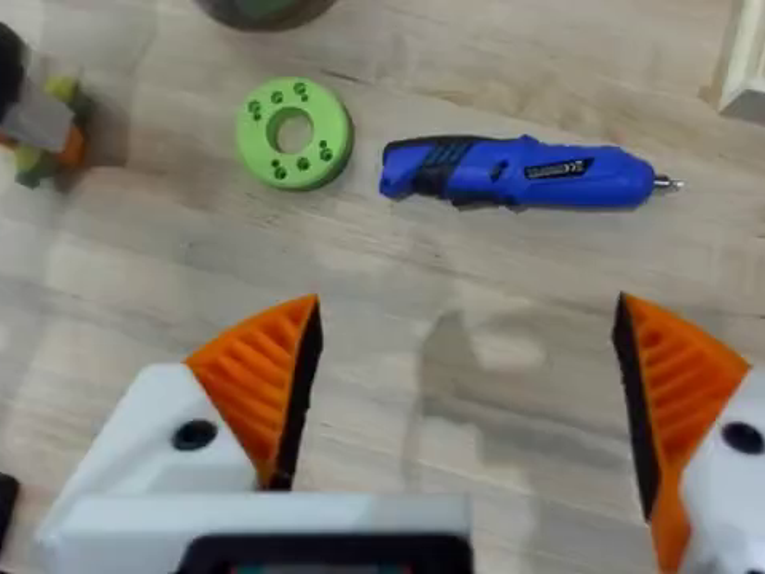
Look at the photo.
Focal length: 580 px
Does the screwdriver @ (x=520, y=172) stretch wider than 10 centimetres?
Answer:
no
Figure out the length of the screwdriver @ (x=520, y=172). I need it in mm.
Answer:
roughly 203 millimetres
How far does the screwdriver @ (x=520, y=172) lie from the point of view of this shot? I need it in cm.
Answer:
roughly 42 centimetres
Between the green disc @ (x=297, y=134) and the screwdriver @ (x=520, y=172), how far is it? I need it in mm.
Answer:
roughly 186 millimetres
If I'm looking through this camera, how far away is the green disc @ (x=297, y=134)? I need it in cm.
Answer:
roughly 47 centimetres
